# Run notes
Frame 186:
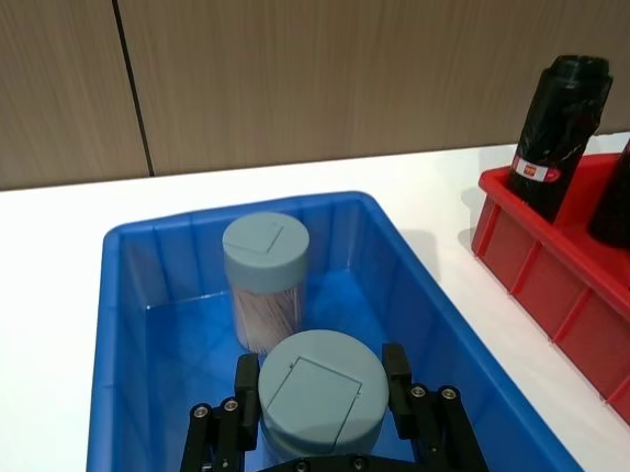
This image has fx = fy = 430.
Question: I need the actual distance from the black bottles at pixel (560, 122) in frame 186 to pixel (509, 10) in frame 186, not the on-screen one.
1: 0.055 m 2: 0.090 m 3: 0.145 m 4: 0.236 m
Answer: 4

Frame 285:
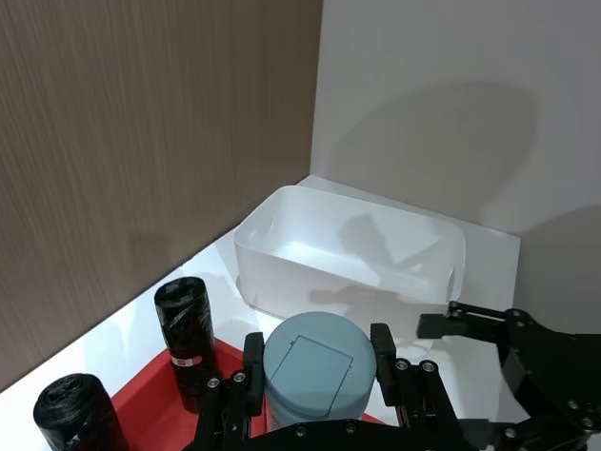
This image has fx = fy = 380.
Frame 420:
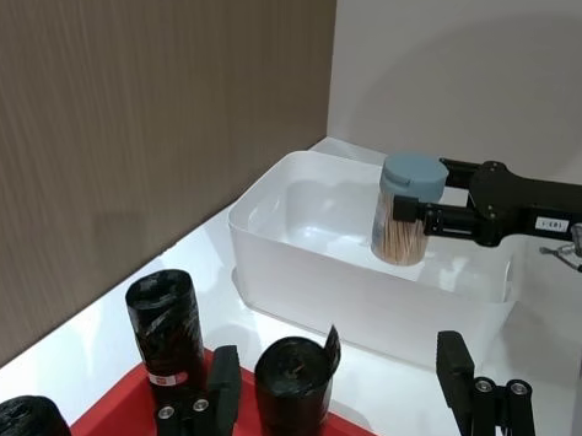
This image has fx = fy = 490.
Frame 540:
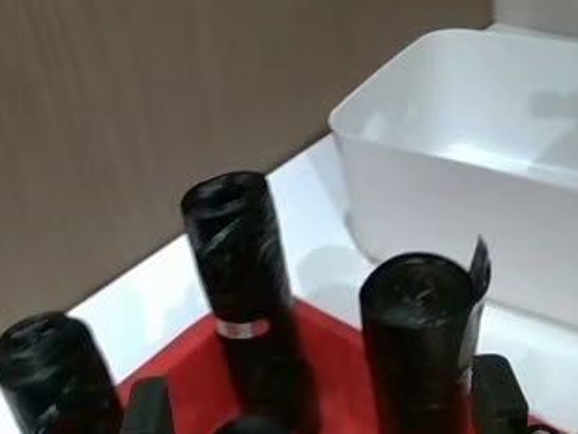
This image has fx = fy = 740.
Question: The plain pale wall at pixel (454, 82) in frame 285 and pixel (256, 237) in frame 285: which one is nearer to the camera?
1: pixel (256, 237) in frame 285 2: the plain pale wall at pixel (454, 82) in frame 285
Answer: 1

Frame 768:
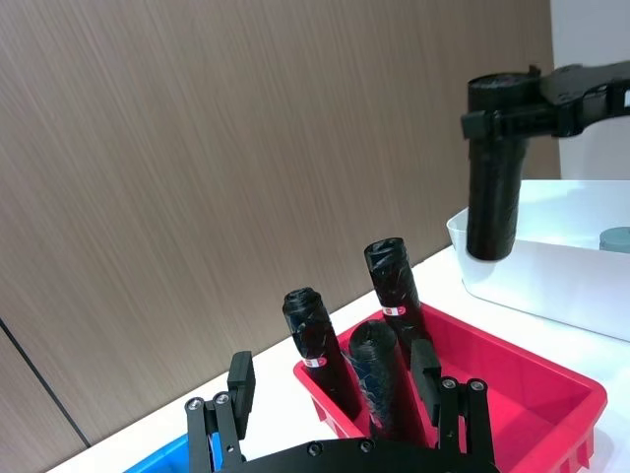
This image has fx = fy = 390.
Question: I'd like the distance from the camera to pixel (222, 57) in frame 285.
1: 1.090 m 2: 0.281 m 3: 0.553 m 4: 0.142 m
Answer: 3

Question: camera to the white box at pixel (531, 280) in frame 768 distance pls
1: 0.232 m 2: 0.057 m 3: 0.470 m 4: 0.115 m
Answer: 3

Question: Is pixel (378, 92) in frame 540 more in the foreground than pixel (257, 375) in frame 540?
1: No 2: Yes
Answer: 1

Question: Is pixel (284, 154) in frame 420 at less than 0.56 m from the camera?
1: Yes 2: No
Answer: 2

